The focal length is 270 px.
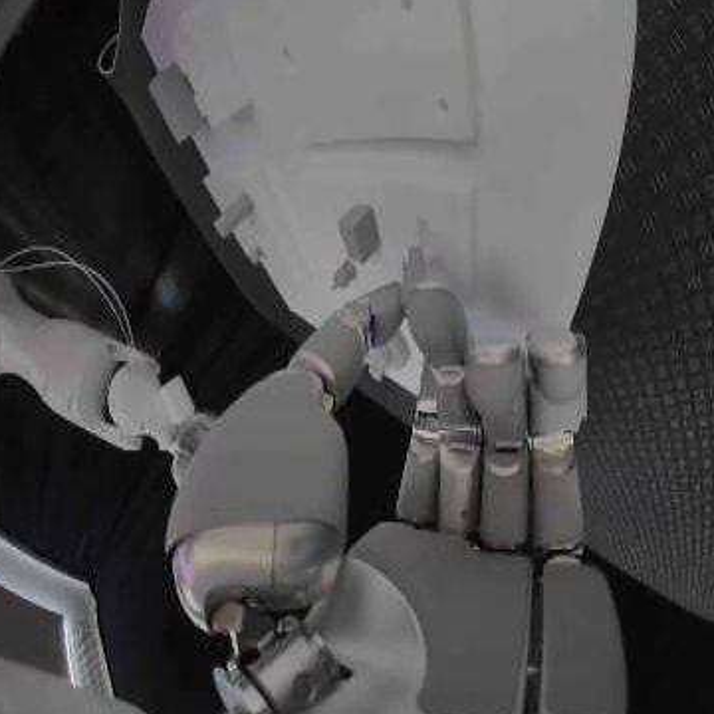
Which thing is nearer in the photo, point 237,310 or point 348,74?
point 348,74

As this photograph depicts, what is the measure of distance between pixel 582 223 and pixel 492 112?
45 mm

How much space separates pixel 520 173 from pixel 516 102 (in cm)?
2.1

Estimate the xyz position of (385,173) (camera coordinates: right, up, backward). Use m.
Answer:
(0.012, 0.070, -0.117)

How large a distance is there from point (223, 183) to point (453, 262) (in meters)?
0.242

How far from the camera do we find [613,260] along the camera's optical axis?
0.070 m

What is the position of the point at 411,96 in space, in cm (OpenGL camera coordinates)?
(1.8, 7.7, -8.0)

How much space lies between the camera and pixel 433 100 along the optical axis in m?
0.076

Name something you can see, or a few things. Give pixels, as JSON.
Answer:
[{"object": "board", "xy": [484, 74]}]

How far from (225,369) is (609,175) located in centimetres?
149.3

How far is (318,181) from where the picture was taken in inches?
5.88

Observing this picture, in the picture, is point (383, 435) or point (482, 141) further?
point (383, 435)

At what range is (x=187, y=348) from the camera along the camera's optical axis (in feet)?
3.983

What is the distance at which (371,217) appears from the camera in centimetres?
13.5

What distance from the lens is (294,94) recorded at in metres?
0.115

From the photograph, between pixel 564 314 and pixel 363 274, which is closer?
pixel 564 314

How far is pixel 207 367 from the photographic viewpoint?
131.7 centimetres

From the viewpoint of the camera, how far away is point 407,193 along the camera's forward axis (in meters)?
0.112
